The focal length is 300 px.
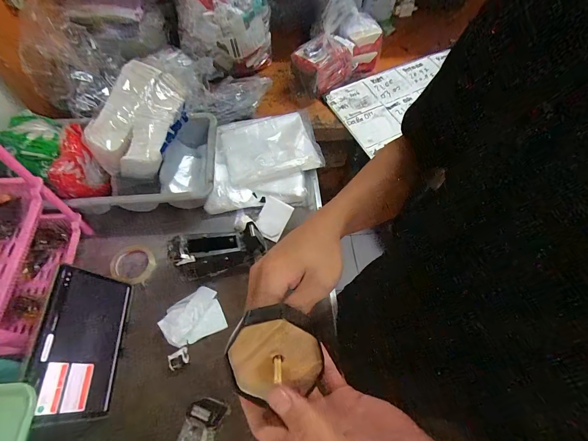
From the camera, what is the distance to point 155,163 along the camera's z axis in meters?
0.718

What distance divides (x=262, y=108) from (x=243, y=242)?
20.87 inches

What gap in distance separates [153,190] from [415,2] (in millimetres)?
1159

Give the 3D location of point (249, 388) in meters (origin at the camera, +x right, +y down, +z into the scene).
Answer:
(-0.034, 0.128, 0.228)

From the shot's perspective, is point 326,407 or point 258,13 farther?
point 258,13

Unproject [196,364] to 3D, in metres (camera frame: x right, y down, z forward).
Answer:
(-0.203, 0.299, 0.623)

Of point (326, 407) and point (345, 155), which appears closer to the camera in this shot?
point (326, 407)

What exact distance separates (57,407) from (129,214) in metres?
0.420

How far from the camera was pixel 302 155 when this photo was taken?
81.6 cm

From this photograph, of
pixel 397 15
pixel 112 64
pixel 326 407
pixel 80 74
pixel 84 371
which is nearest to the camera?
pixel 326 407

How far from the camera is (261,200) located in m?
0.791

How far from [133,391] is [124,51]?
992 mm

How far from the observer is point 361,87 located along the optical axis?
0.983 meters

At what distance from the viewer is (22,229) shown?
57.4cm

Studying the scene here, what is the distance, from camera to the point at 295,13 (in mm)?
997

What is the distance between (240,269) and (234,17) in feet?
2.337

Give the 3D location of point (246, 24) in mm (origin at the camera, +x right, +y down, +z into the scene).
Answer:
(-141, -577, 881)

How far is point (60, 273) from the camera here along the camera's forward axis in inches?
21.36

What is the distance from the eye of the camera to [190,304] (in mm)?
644

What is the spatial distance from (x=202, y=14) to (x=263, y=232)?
2.047ft

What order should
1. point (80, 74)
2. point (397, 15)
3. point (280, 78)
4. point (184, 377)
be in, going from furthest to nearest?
point (397, 15), point (280, 78), point (80, 74), point (184, 377)

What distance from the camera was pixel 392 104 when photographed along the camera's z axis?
0.976m

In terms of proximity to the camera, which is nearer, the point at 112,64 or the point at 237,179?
the point at 237,179
